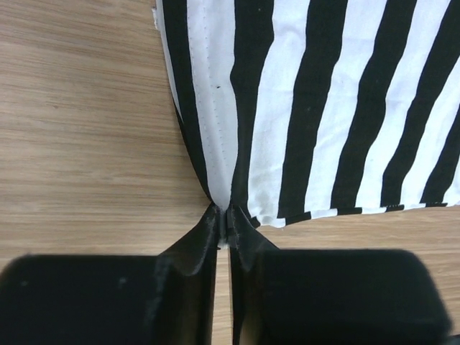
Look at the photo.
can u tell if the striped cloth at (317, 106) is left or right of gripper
right
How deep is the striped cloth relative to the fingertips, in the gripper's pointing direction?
3.8 centimeters
